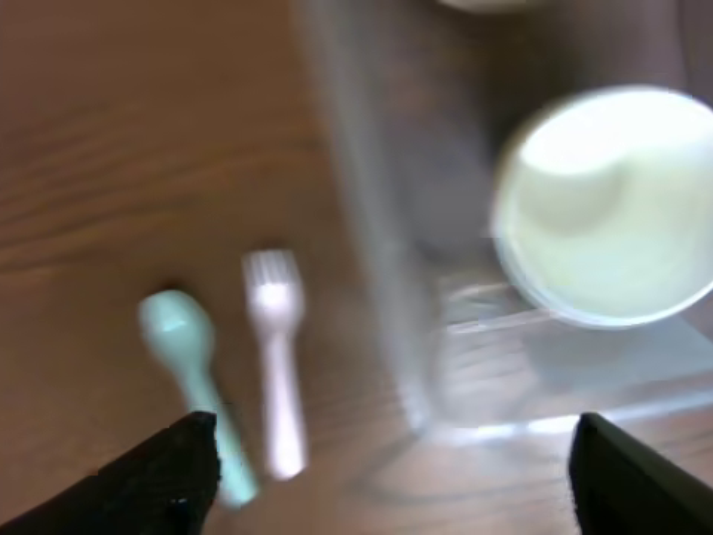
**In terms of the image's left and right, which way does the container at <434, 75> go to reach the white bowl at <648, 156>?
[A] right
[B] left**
A

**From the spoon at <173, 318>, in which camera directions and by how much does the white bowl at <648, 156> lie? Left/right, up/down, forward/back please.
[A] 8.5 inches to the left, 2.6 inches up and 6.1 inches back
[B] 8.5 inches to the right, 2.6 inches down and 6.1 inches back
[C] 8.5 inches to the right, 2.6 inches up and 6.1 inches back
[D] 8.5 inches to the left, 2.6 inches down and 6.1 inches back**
C

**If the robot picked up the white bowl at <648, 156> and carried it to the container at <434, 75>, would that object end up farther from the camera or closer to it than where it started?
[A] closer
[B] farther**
B

